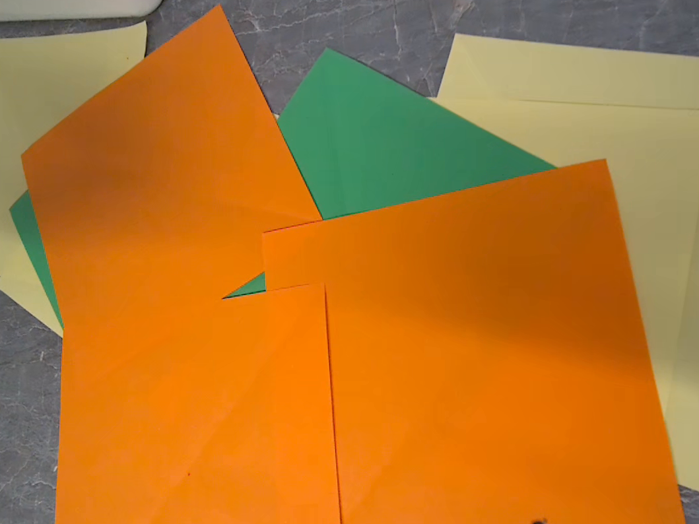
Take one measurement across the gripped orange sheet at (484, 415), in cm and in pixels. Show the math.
Real size ≈ 15.6 cm
Edge pixels: (336, 447), (653, 379)
Size in pixels = sqrt((653 - 336)^2 + (447 - 379)^2) = 324 px
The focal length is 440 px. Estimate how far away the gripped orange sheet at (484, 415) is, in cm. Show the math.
Depth = focal length * real size / size in pixels = 440 * 15.6 / 324 = 21.2 cm
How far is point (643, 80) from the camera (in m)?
0.23
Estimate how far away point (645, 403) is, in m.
0.20
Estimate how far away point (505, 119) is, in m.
0.24
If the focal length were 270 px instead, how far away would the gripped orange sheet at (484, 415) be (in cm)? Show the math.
Depth = focal length * real size / size in pixels = 270 * 15.6 / 324 = 13.0 cm
